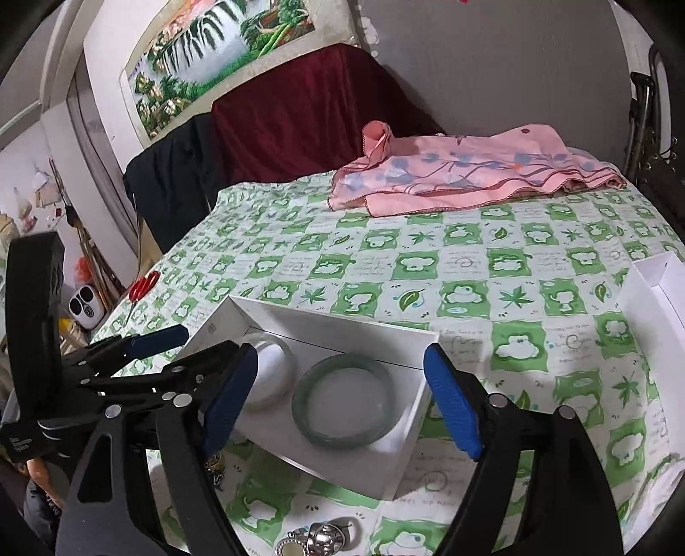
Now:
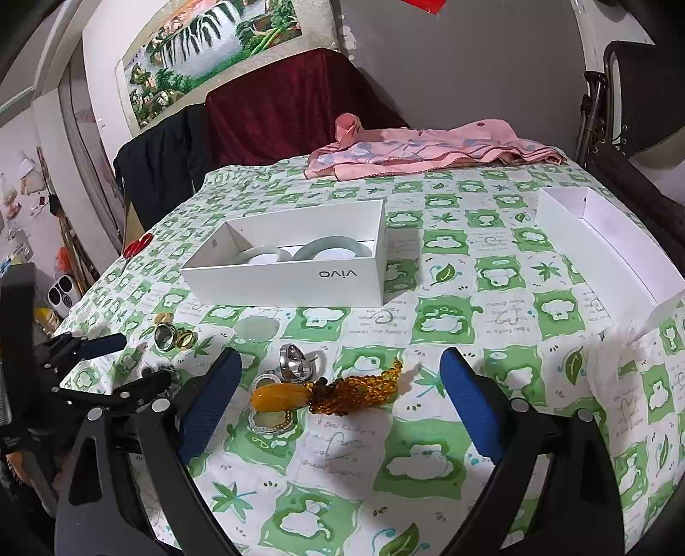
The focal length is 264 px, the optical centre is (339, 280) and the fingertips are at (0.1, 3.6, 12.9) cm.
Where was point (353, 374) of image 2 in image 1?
[392, 551]
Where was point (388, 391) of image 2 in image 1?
out of view
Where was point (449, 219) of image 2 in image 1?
[522, 300]
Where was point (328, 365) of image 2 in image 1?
[364, 537]
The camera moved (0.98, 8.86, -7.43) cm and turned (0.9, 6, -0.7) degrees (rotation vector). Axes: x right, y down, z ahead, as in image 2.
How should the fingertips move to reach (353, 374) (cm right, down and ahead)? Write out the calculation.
Match in image 1: (392, 551)
Lens distortion: too large to triangulate
Estimated depth ≈ 15.5 cm
Right of the camera ≈ 0.8 cm
Down from the camera ≈ 5.8 cm
From the fingertips = (right, down, depth) − fingertips = (0.8, 5.8, 15.5) − (0.1, 3.6, 12.9) = (0.7, 2.2, 2.6) cm
Is that point where the fingertips would close? no
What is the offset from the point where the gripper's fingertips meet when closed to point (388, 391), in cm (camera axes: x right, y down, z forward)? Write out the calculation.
Match in image 1: out of view, so can't triangulate
Estimated depth ≈ 13.3 cm
Right of the camera ≈ 2.6 cm
Down from the camera ≈ 6.1 cm
From the fingertips = (right, down, depth) − fingertips = (2.6, 6.1, 13.3) − (0.1, 3.6, 12.9) = (2.5, 2.5, 0.4) cm
Is that point where the fingertips would close? no
